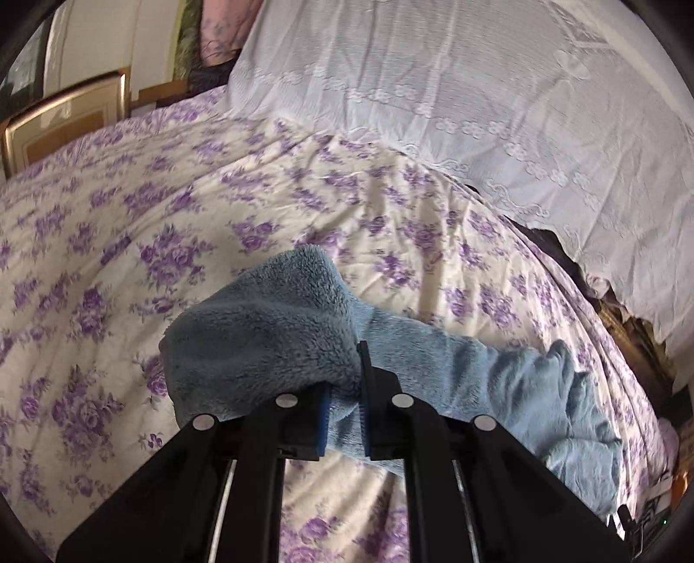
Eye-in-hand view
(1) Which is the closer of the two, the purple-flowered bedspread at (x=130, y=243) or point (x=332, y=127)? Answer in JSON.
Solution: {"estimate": "purple-flowered bedspread at (x=130, y=243)"}
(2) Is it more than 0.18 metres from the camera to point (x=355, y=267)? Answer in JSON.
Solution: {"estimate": true}
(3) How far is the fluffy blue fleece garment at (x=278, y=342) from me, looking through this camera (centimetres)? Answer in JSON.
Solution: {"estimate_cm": 9.9}
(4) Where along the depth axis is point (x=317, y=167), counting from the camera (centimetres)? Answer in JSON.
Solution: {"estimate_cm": 42.1}
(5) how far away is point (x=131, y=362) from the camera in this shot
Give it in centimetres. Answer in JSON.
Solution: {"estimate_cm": 14.6}
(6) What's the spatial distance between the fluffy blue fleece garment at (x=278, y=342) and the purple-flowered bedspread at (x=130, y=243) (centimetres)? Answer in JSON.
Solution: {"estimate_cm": 22.4}
